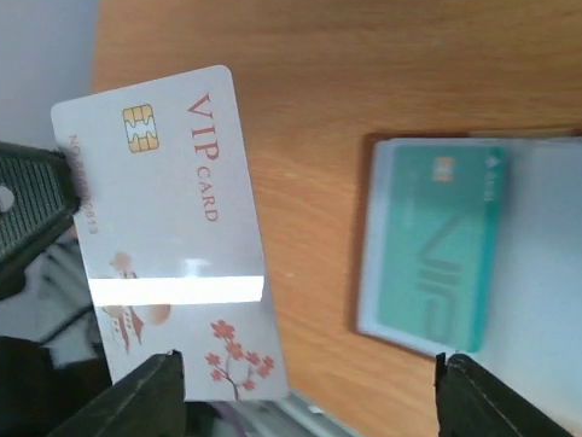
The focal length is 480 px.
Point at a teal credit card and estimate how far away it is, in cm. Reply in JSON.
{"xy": [443, 190], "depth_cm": 20.5}
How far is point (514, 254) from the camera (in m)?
0.179
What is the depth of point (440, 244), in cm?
20.5
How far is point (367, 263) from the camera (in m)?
0.232
